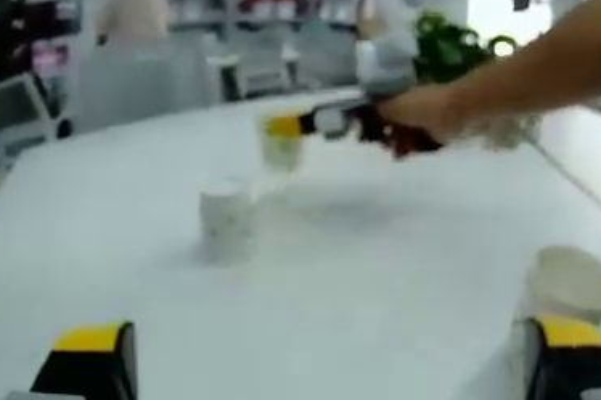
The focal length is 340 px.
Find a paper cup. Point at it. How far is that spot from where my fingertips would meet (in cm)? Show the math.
Where the fingertips would meet: at (313, 311), depth ~ 12.4 cm
Paper cup: at (227, 204), depth ~ 34.0 cm
Ahead = object depth - fingertip depth = 34.0 - 12.4 = 21.6 cm
Right of the fingertips ~ -9.2 cm
Down from the fingertips ~ -2.4 cm
Straight-line distance = sqrt(ahead**2 + right**2 + down**2) = sqrt(21.6**2 + (-9.2)**2 + (-2.4)**2) = 23.6 cm
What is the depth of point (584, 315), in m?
0.158
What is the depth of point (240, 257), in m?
0.368
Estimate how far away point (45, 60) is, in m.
1.979
